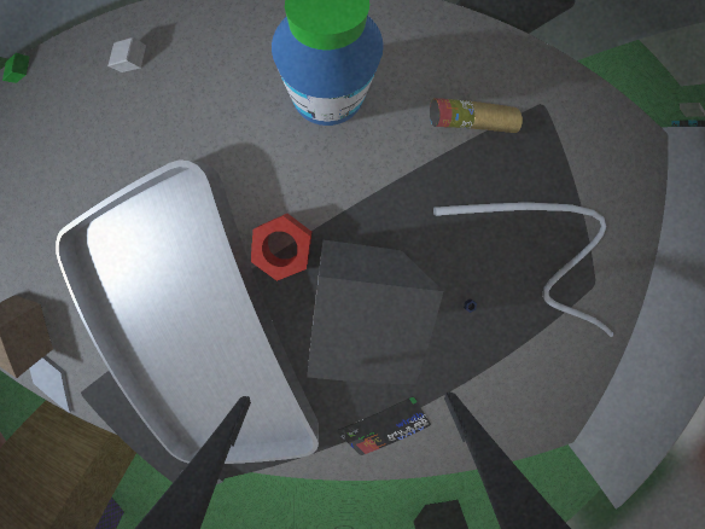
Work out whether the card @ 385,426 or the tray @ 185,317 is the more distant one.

card

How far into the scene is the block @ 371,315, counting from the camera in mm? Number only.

133

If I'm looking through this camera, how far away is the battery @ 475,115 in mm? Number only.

171

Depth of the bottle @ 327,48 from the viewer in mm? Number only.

87

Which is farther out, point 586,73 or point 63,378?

point 63,378

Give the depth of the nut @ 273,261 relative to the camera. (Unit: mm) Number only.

197

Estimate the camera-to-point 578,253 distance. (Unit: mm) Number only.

230

